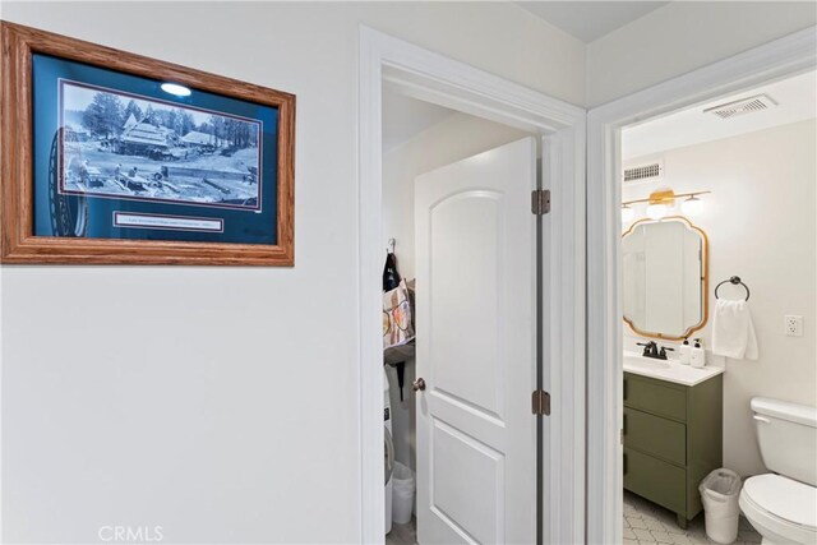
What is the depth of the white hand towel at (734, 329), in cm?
243.8
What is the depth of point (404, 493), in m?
2.400
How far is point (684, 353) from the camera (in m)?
2.676
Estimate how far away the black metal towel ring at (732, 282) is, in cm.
250.0
